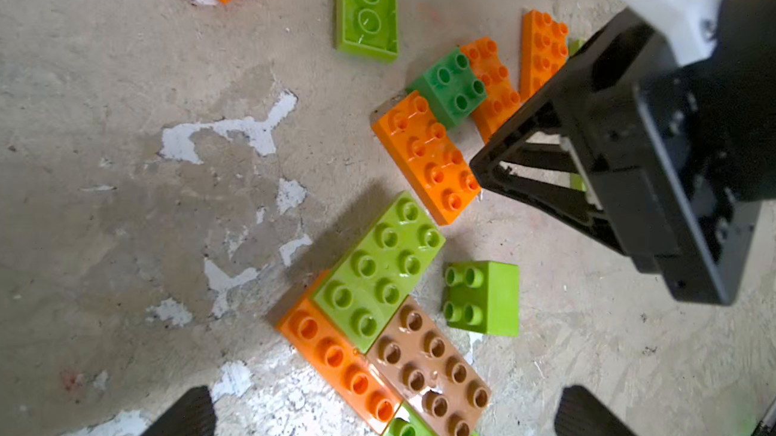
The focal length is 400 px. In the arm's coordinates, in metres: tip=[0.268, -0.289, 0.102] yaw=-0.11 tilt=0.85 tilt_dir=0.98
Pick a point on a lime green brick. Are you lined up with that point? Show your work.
Lime green brick: pixel (380, 271)
Spot straight below the gripper: (293, 359)
Error right in the picture ~ 0.031 m
Error up in the picture ~ 0.034 m
Picture right, in the arm's axes = (cos(yaw), sin(yaw)) = (cos(-0.11), sin(-0.11)) = (0.994, -0.110)
Picture up, in the arm's axes = (-sin(yaw), cos(yaw)) = (0.110, 0.994)
Move = error right * picture right + error up * picture up = 0.031 * (0.994, -0.110) + 0.034 * (0.110, 0.994) = (0.035, 0.030) m
New position = tip + move = (0.268, -0.289) + (0.035, 0.030) = (0.303, -0.259) m
Distance to move = sqrt(0.035**2 + 0.030**2) = 0.046 m
Lined up (within 0.02 m)? 0.046 >= 0.02, so no
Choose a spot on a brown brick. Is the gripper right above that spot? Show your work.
Brown brick: pixel (433, 377)
Spot straight below the gripper: (293, 359)
Error right in the picture ~ 0.059 m
Error up in the picture ~ -0.010 m
Picture right, in the arm's axes = (cos(yaw), sin(yaw)) = (cos(-0.11), sin(-0.11)) = (0.994, -0.110)
Picture up, in the arm's axes = (-sin(yaw), cos(yaw)) = (0.110, 0.994)
Move = error right * picture right + error up * picture up = 0.059 * (0.994, -0.110) + (-0.010) * (0.110, 0.994) = (0.058, -0.016) m
New position = tip + move = (0.268, -0.289) + (0.058, -0.016) = (0.326, -0.305) m
Distance to move = sqrt(0.058**2 + (-0.016)**2) = 0.060 m
Lined up (within 0.02 m)? 0.060 >= 0.02, so no
